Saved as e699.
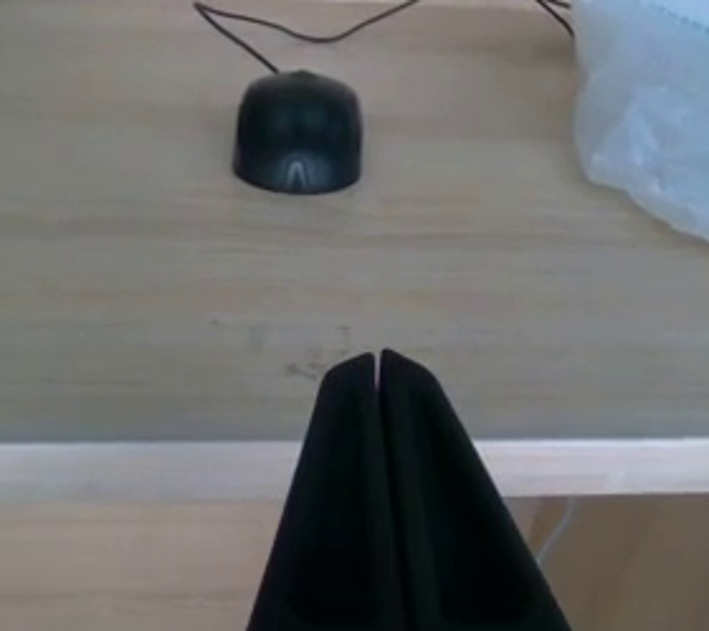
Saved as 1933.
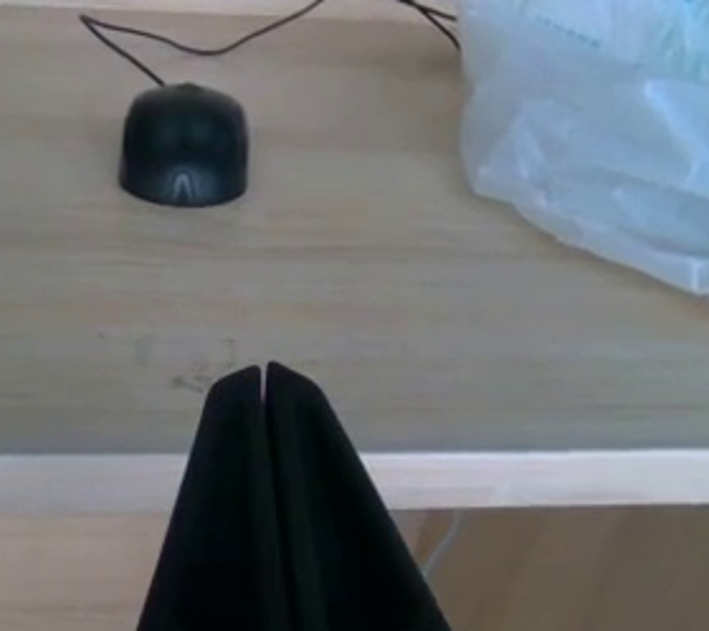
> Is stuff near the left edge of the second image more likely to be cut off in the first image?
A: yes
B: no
B: no
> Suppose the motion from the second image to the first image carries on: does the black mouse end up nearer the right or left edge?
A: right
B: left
A: right
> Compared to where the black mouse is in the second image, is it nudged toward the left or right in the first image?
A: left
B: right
B: right
